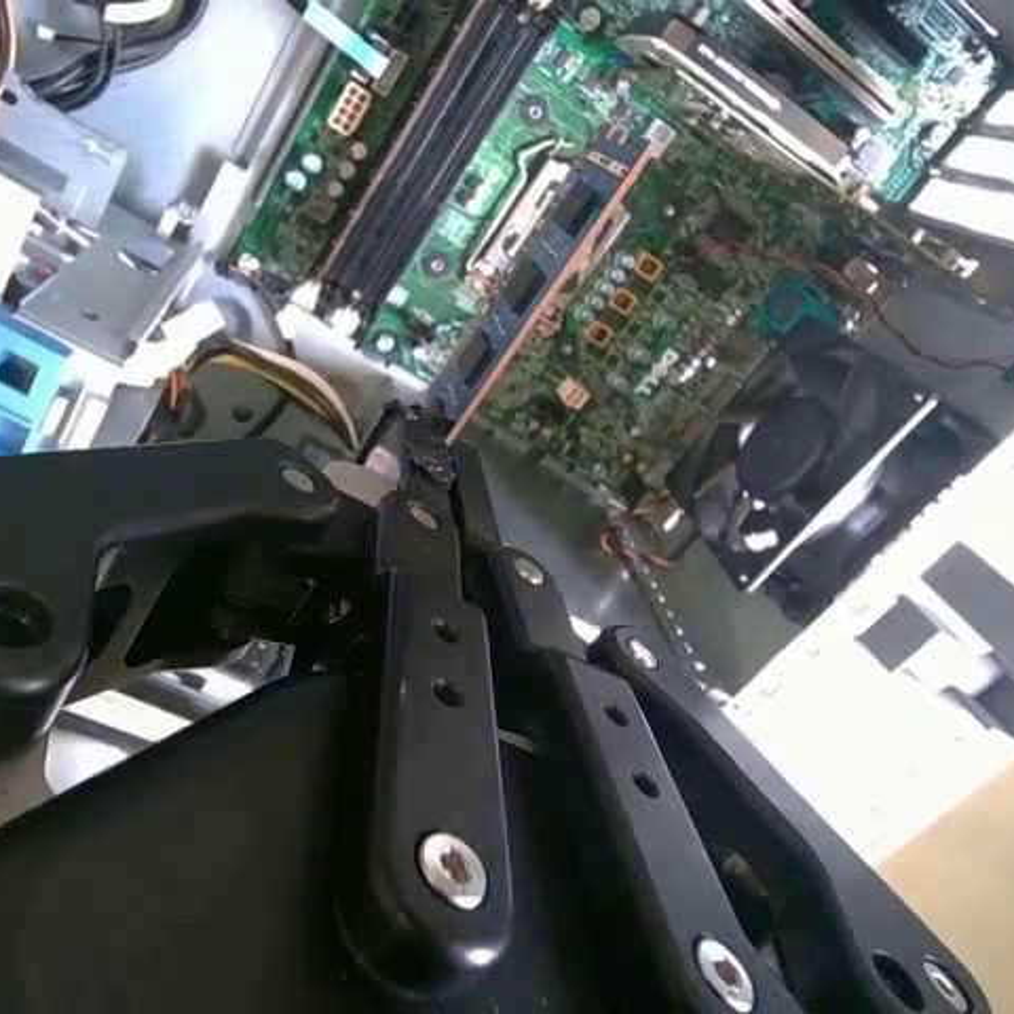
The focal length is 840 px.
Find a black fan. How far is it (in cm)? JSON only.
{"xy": [831, 448], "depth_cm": 30.0}
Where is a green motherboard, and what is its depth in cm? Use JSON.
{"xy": [672, 317], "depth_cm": 38.9}
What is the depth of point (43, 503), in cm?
8.2
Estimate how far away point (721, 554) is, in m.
0.325
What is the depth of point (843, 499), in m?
0.286
